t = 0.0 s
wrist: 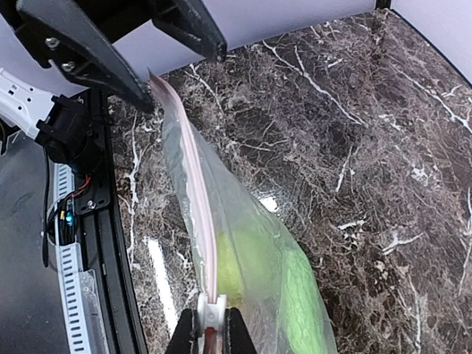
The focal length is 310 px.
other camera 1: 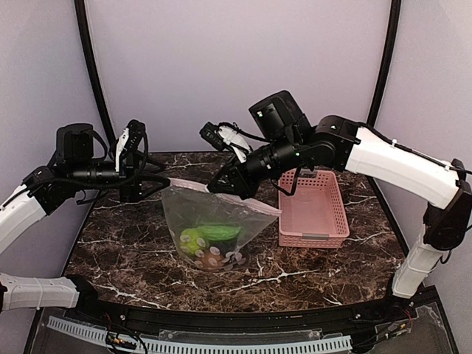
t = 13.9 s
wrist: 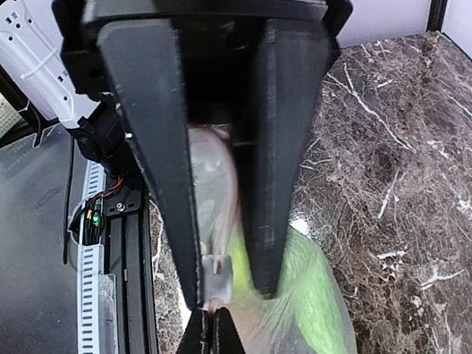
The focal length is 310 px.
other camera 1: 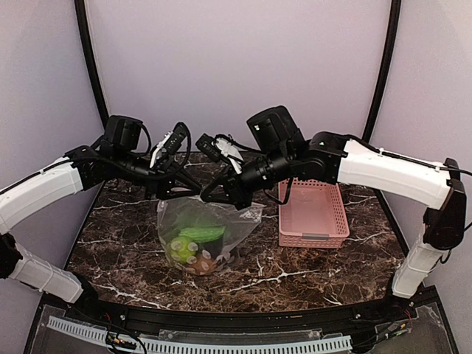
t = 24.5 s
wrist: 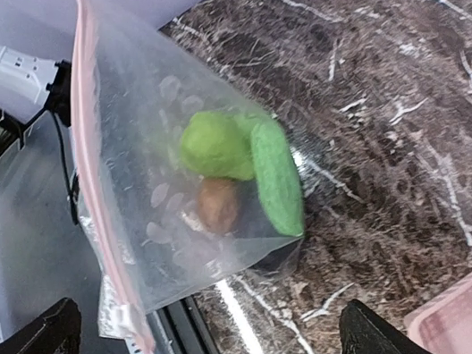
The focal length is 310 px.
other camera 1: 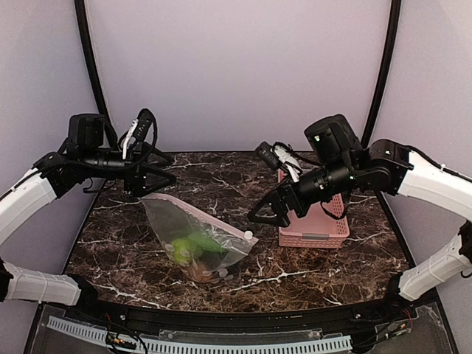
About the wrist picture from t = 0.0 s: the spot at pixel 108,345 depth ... 360 millimeters.
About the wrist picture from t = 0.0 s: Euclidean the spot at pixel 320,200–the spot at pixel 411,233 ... 144 millimeters.
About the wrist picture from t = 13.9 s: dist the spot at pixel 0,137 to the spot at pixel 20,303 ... 487 millimeters.
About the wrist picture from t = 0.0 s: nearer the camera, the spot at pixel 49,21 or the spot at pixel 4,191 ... The spot at pixel 49,21.
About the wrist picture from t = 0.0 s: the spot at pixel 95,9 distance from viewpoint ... 139 millimeters.
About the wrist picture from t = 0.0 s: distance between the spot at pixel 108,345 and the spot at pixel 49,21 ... 412 millimeters.
